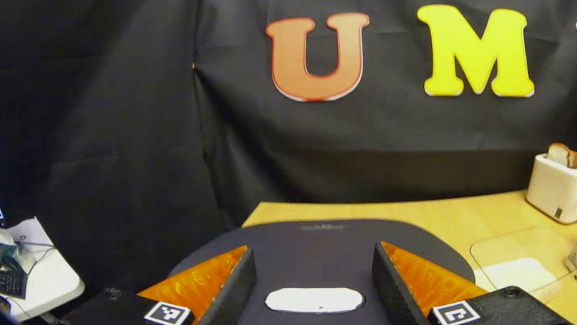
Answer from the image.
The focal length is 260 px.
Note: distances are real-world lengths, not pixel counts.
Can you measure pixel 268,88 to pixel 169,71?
33.4 cm.
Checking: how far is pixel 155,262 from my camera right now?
75.6 cm.
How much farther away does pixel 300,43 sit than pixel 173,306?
57.5 cm.
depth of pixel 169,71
69.5 cm.
